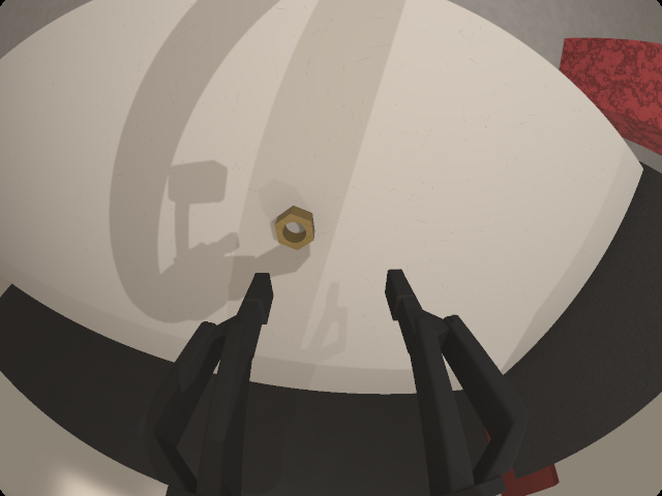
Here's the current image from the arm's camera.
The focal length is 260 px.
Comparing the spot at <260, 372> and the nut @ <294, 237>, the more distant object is the spot at <260, 372>.
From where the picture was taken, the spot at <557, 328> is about 16in away.
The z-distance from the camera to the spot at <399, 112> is 8in.
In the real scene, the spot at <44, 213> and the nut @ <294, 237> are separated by 19in, point to point.
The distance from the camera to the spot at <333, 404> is 23in.
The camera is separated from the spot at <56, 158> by 8in.
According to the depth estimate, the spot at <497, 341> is 17in from the camera.
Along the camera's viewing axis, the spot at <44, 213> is 10in out.
